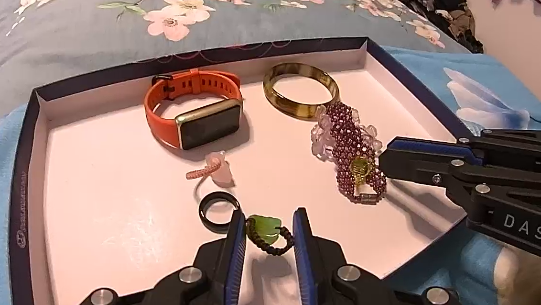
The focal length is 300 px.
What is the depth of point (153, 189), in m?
0.157
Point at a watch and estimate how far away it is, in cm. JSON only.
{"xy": [204, 125], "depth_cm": 17.2}
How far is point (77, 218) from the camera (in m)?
0.135
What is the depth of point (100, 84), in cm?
18.2
